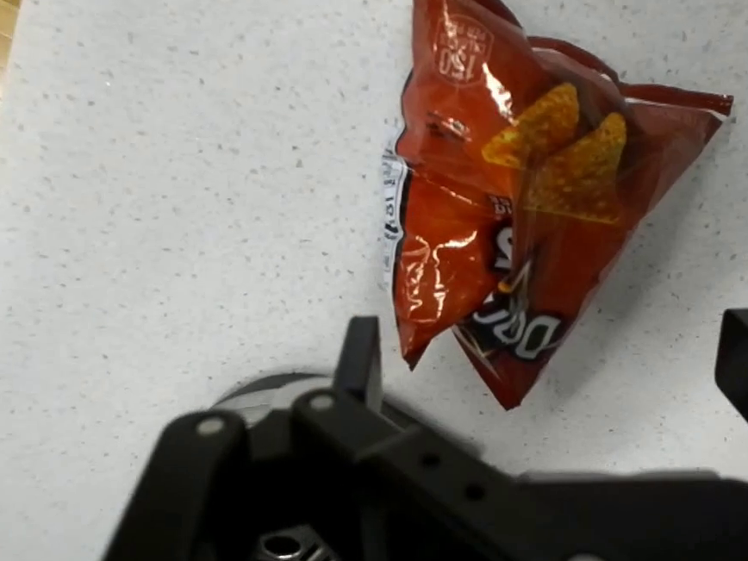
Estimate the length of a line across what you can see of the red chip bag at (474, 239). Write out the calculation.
True span ≈ 12.5 cm
Opposite edges: (414, 364), (570, 44)
Span in the image = sqrt((570 - 414)^2 + (364 - 44)^2) = 356 px
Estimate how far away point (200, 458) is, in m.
0.10
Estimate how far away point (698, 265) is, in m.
0.29
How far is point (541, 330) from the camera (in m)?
0.24
